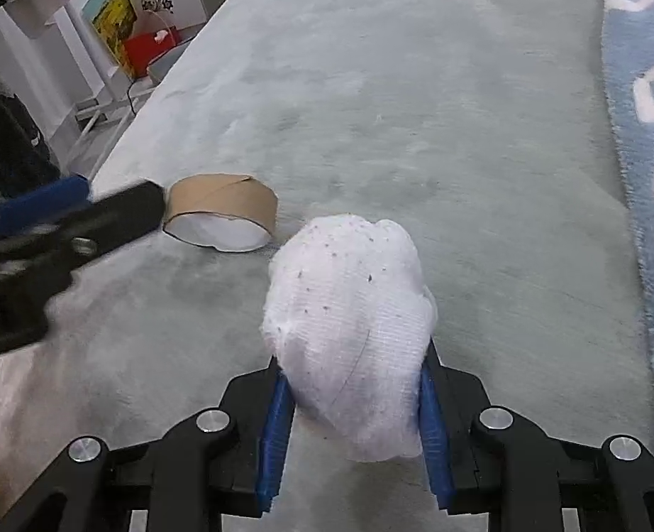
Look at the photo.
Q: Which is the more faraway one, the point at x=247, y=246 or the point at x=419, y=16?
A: The point at x=419, y=16, it's more distant.
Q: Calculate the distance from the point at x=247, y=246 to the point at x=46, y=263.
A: approx 12 centimetres
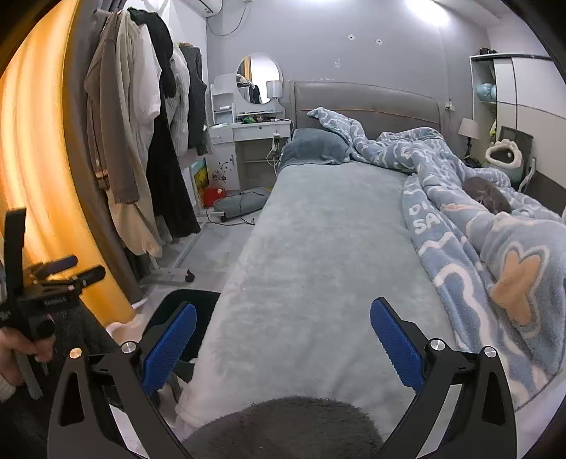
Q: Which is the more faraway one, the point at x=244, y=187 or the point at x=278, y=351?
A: The point at x=244, y=187, it's more distant.
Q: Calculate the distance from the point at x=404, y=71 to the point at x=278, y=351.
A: approx 243 centimetres
